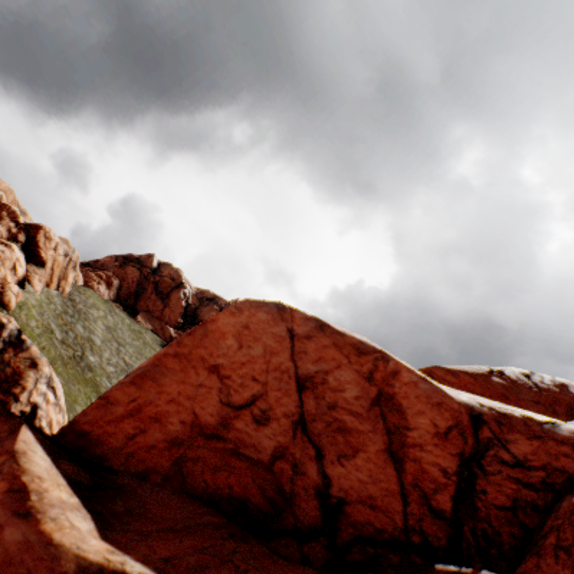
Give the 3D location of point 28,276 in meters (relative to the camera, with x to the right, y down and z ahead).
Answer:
(-26.08, -0.96, 43.48)

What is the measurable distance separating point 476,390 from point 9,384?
2533cm

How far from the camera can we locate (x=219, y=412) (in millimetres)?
20151

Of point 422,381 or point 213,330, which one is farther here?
point 213,330

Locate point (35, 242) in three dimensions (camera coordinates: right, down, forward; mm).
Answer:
(-26567, -4635, 45293)

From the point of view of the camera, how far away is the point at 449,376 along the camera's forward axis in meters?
30.6

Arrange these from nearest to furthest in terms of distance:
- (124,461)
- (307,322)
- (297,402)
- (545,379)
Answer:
(124,461) → (297,402) → (307,322) → (545,379)

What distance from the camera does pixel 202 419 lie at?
19689 millimetres

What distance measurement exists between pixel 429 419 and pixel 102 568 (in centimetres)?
1372

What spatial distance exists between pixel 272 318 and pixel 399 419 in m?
7.40

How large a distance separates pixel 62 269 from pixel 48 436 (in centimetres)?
3879

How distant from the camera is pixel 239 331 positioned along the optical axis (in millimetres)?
22477

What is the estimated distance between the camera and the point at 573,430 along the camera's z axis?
1968cm

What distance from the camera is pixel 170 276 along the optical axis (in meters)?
72.7

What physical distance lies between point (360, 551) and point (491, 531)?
4368 millimetres

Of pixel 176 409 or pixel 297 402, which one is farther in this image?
pixel 297 402

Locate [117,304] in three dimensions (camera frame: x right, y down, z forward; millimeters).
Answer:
(-24027, 2389, 62801)

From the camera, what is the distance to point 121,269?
6891 centimetres

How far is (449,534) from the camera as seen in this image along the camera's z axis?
17.6 meters

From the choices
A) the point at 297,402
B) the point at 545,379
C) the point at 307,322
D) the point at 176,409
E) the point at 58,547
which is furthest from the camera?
the point at 545,379

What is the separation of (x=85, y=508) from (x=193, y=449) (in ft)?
25.7

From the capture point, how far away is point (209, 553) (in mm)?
11605

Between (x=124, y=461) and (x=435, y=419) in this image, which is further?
(x=435, y=419)
